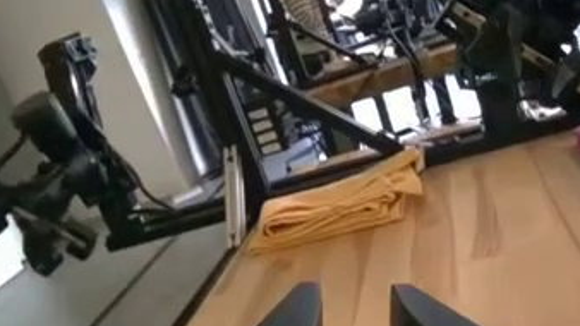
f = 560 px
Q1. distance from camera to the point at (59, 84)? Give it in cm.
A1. 82.7 centimeters

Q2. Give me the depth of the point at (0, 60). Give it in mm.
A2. 4720 millimeters

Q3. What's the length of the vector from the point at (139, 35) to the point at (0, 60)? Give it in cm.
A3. 112.7 centimeters

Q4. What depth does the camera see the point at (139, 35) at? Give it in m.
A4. 4.814 meters

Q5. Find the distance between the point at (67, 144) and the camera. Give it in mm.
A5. 786 millimeters

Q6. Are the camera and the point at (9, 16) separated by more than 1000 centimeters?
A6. No

